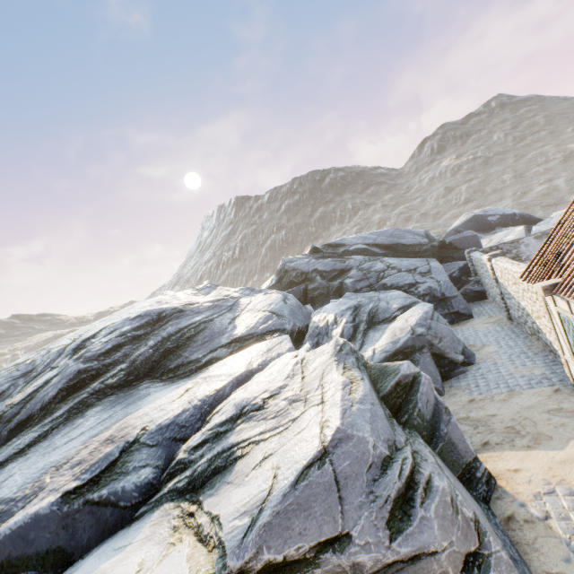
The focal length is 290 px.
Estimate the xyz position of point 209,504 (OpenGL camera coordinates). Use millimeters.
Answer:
(-1185, -3321, -4383)

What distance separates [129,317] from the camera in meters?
14.1

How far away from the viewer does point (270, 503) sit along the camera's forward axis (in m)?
3.46

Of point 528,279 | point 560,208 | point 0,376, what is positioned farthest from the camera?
point 560,208

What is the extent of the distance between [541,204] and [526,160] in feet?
103

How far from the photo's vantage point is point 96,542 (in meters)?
5.46

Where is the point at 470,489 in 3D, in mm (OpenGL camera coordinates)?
(3445, -3799, -5391)

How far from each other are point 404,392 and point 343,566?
10.5 ft

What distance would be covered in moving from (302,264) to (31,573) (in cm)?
1847

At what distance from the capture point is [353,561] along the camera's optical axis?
308 cm

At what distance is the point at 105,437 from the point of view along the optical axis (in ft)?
23.4

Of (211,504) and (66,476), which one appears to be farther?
(66,476)

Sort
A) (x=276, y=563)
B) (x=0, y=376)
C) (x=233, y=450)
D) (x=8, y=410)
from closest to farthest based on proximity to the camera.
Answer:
1. (x=276, y=563)
2. (x=233, y=450)
3. (x=8, y=410)
4. (x=0, y=376)

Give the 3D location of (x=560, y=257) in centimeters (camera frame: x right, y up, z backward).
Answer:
(628, 67, -658)

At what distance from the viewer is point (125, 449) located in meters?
6.43

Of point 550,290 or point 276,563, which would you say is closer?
point 276,563

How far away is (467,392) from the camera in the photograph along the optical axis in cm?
897

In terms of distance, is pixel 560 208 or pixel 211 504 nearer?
pixel 211 504

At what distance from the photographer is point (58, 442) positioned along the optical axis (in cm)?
812

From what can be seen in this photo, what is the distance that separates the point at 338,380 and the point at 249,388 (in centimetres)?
261

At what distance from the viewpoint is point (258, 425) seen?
17.3ft

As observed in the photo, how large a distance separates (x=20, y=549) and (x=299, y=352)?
6.33 metres

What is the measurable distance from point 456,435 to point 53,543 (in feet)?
25.9
